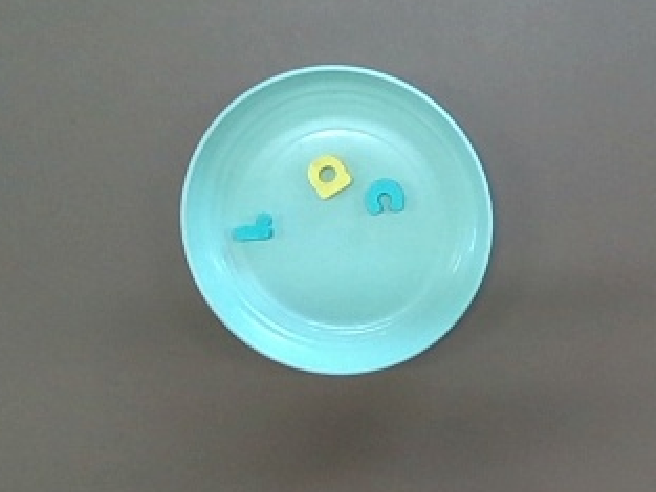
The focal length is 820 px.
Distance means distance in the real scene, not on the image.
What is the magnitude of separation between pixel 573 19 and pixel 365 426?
30.6cm

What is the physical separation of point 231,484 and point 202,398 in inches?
2.64

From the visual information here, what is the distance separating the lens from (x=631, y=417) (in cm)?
54.3

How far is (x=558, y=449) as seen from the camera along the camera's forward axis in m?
0.553

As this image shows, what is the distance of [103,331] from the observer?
581 millimetres

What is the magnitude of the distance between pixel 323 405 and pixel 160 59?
0.829ft

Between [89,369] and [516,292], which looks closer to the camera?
[516,292]

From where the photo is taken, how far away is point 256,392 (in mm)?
574

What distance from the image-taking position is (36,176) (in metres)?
0.570

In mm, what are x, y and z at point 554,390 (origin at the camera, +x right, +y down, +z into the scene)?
(158, 101, 547)

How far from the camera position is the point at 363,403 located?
56.5 centimetres

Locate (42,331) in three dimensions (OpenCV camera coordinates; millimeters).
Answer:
(-193, 60, 586)

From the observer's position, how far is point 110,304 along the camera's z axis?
0.577 metres

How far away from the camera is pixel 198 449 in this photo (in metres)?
0.585

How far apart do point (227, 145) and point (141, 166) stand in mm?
64

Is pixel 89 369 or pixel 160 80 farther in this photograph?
pixel 89 369

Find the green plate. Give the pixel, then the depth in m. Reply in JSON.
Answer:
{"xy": [334, 306], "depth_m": 0.554}
